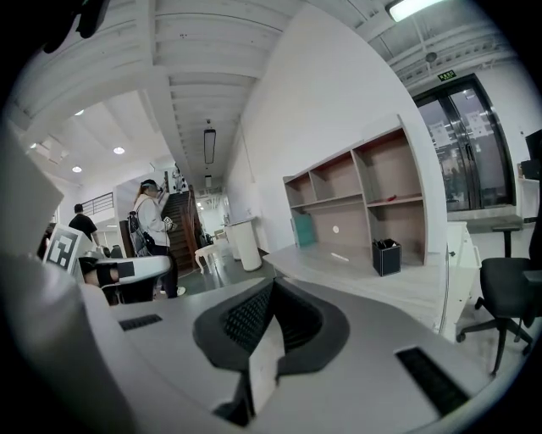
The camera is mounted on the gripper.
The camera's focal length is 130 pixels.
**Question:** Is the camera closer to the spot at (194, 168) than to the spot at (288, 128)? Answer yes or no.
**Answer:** no

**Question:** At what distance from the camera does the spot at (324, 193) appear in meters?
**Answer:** 0.82

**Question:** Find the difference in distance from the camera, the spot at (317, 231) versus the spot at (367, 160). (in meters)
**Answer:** 0.47

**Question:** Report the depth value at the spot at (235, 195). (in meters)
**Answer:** 3.15

